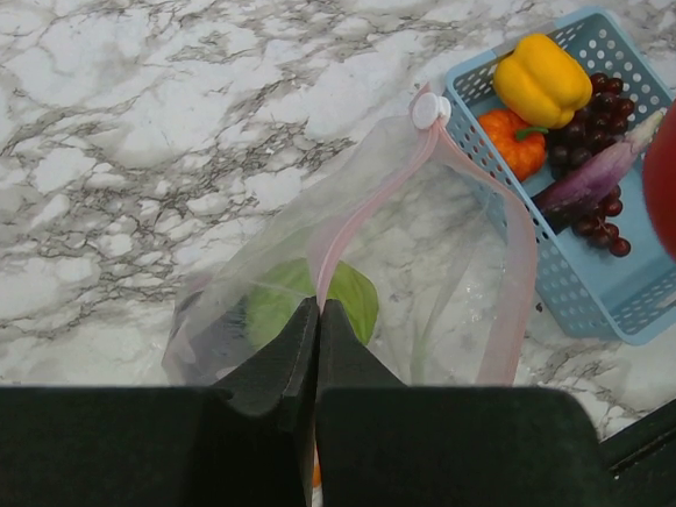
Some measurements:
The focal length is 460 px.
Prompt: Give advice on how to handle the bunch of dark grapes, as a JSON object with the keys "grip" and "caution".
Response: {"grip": "gentle, with light pressure around the bunch", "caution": "avoid squashing the grapes or pulling them loose"}

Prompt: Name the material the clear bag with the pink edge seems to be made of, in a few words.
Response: Thin, flexible plastic

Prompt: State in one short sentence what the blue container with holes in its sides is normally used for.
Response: It is normally used for holding and carrying items such as fruit and vegetables.

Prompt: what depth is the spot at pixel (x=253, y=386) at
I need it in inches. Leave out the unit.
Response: 3.1

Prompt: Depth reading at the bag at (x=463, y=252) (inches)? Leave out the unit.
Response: 18.5

